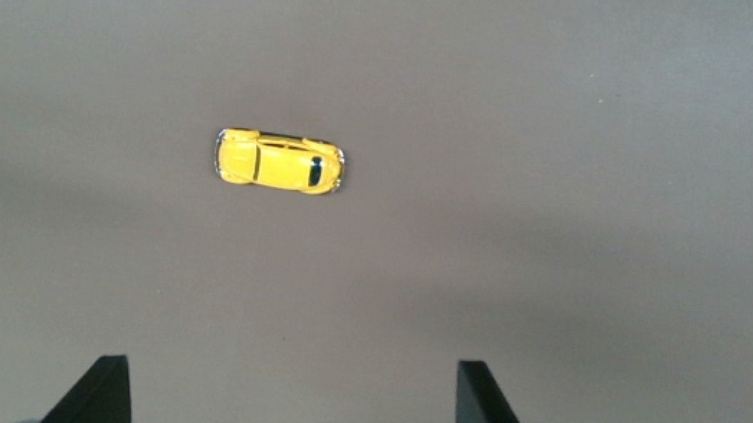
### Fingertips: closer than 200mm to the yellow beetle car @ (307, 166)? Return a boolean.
false

